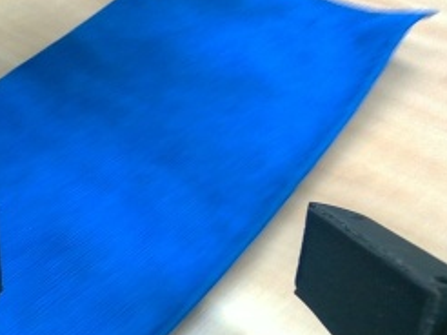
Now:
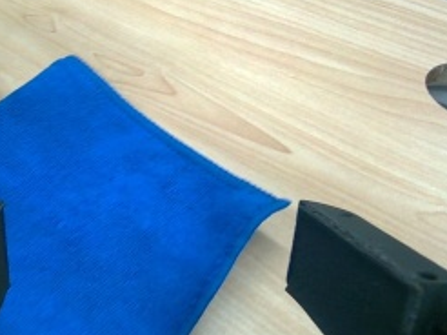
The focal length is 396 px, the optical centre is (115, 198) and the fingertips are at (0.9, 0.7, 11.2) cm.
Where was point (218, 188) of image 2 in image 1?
[348, 21]
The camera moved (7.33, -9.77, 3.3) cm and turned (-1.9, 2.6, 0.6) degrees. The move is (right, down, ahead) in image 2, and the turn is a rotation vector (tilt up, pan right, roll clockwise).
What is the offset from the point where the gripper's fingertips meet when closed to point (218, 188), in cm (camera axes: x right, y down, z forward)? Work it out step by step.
Match in image 1: (348, 21)
Lens distortion: small
With the camera's turn undone = (348, 21) rotated by (1.9, -2.6, -0.6) degrees = (326, 7)
Disparity in y = 7 - 188 = -181 px
Pixels from centre = 7 - 198 = -191 px
Depth = (focal length × move down - pixels from centre × move ahead) / disparity = (396 × (-9.77) - (-191) × 3.3) / (-181) = (-3868.92 - (-630.3)) / (-181) = -3238.62 / (-181) = 17.9 cm
Right of the camera = (x - centre x) × depth / focal length = (218 - 115) × 17.9 / 396 = 4.7 cm
Down from the camera = (y - centre y) × depth / focal length = (188 - 198) × 17.9 / 396 = -0.5 cm
Offset = (right, down, depth) - fingertips = (4.7, -0.5, 17.9) - (0.9, 0.7, 11.2) = (3.8, -1.2, 6.7) cm
Would closing now pinch that exact spot? no
